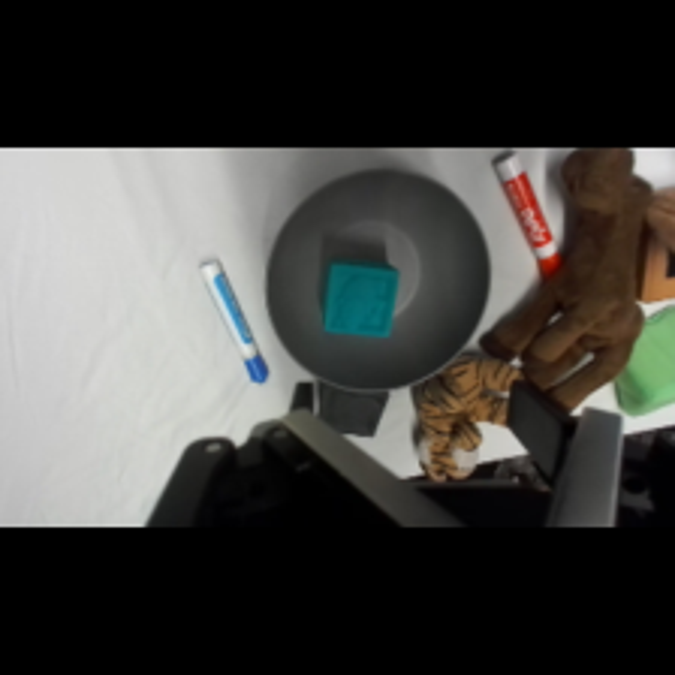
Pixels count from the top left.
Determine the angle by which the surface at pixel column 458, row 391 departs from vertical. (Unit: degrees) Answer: 68
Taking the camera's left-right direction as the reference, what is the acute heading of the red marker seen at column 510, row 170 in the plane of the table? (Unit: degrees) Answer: 56
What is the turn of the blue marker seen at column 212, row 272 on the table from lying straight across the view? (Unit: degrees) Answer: 72
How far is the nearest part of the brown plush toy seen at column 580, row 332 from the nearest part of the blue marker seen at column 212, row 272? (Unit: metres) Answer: 0.214
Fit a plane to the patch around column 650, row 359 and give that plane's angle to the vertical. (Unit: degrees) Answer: 59
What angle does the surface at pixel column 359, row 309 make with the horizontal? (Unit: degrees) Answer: 5
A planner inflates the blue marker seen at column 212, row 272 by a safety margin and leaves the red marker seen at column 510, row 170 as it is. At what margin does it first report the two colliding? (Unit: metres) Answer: 0.243
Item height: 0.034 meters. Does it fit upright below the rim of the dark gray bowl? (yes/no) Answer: Yes
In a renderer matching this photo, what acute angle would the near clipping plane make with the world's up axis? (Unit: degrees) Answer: 70
